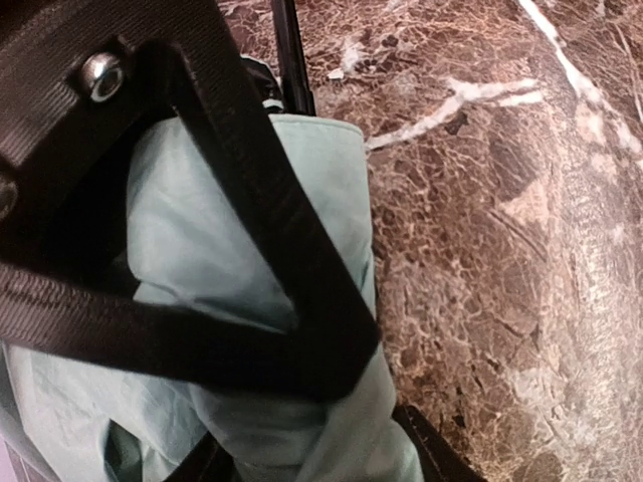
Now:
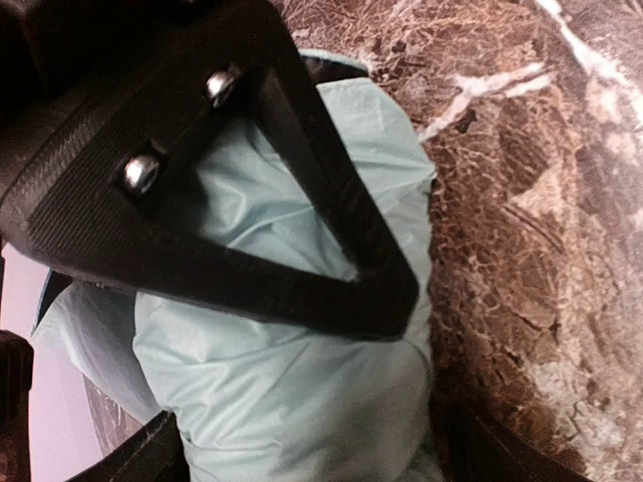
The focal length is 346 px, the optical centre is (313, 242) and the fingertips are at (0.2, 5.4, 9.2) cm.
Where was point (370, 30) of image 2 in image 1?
[359, 20]
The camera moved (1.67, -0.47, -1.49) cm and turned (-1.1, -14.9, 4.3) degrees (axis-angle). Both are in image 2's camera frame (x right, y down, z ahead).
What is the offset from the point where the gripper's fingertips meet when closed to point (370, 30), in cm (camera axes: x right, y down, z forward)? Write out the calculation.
Same point in image 1: (359, 20)
Lens distortion: large, but it has little effect on this depth
Corrected for the turn = (359, 20) rotated by (1.1, 14.9, -4.3) degrees = (438, -11)
Shift in x = 438 - 370 = 68 px
Pixels from centre = 438 - 313 = 125 px
Depth = (focal length * move right - pixels from centre * move ahead) / shift = (346 * 1.67 - 125 * (-1.49)) / 68 = (577.82 - (-186.25)) / 68 = 764.07 / 68 = 11.2 cm
Right of the camera ~ 2.1 cm
Down from the camera ~ -8.0 cm
Offset = (right, down, depth) - fingertips = (2.1, -8.0, 11.2) - (0.2, 5.4, 9.2) = (1.9, -13.4, 2.0) cm
Between the fingers? no
